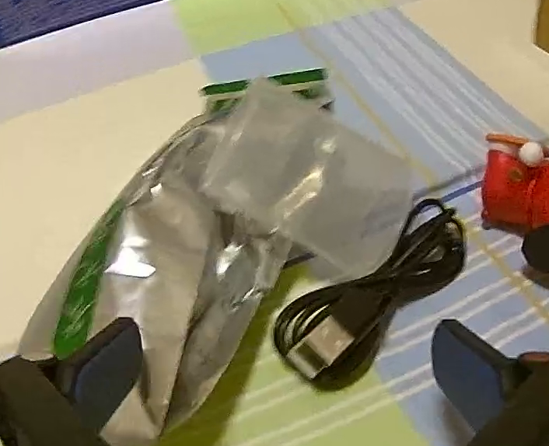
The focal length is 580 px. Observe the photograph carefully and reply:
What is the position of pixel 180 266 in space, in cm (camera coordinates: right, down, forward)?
(-3.2, 1.5, 19.7)

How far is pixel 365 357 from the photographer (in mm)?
204

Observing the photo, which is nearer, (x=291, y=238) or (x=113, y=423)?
(x=113, y=423)

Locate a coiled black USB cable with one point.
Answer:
(368, 290)

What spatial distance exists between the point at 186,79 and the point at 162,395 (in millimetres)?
221

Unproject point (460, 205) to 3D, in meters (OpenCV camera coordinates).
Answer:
(0.083, -0.007, 0.252)

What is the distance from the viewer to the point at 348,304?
197 mm

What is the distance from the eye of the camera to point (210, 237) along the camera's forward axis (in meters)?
0.207

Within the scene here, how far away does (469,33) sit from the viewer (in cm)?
35.6

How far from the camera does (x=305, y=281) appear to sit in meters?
0.230

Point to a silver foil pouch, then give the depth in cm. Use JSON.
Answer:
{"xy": [166, 270], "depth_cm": 19.3}

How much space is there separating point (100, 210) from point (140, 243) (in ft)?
0.261

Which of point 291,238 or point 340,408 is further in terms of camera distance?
point 291,238

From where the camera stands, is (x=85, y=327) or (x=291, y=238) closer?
(x=85, y=327)

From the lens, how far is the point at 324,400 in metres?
0.195

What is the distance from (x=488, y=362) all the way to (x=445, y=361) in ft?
0.081

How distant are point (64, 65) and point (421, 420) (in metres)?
0.315

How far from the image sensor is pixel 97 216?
265 mm

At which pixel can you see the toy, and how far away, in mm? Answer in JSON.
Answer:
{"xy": [547, 185], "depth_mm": 206}

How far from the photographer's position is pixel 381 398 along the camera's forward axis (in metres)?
0.193
